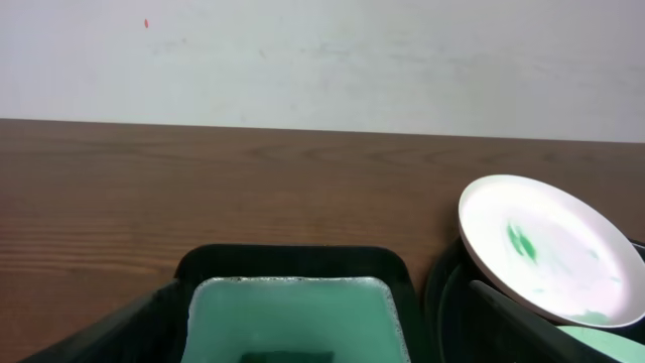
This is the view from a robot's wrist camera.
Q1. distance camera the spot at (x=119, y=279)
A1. 28.9 cm or so.

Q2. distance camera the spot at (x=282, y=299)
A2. 27.7 cm or so.

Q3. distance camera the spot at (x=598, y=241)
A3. 34.8 cm or so.

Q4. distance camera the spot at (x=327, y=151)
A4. 52.8 cm or so.

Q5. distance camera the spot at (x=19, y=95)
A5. 52.1 cm or so.

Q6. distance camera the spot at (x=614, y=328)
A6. 27.3 cm or so.

